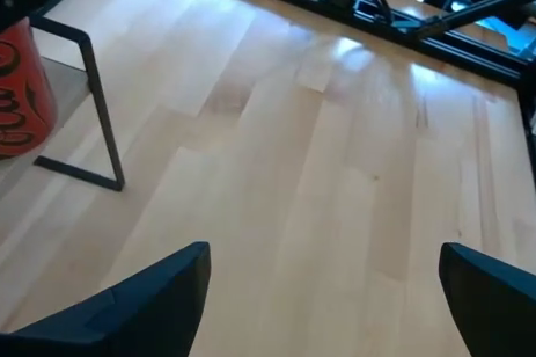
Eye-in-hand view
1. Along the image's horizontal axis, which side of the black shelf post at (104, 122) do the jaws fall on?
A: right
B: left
A
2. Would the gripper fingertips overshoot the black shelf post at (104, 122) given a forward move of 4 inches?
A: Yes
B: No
B
